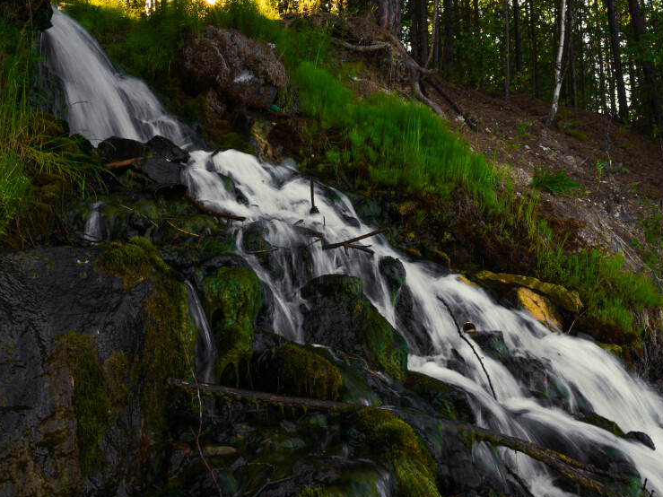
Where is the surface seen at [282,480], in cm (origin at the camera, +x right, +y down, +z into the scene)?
(-21, 97, 232)

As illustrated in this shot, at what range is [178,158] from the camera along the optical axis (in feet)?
17.2

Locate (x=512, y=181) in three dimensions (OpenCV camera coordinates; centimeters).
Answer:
(239, -90, 728)

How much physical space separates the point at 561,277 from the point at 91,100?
566 centimetres

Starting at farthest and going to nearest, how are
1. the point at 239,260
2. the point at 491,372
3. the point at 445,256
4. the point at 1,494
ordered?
the point at 445,256 → the point at 491,372 → the point at 239,260 → the point at 1,494

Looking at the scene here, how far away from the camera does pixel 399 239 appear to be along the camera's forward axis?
6.10 metres

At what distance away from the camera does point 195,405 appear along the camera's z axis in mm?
2690

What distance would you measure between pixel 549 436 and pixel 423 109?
16.8ft

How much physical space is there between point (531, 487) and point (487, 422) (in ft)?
1.54

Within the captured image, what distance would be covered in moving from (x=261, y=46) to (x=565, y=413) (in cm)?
598

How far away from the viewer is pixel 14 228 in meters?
2.99

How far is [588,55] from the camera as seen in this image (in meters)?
26.2

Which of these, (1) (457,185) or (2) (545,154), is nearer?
(1) (457,185)

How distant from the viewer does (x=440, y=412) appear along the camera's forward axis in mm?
3596

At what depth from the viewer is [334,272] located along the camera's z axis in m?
4.88

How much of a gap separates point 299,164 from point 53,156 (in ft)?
11.3

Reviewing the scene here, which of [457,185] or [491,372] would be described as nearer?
[491,372]

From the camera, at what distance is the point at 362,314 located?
4022 mm

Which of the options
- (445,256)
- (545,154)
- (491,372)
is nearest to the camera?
(491,372)

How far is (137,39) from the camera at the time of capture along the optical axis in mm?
7365

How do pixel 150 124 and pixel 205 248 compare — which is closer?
pixel 205 248

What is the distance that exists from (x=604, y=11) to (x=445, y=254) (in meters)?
20.9

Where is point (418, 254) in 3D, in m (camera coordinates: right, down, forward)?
(0.94, 0.05, 5.98)
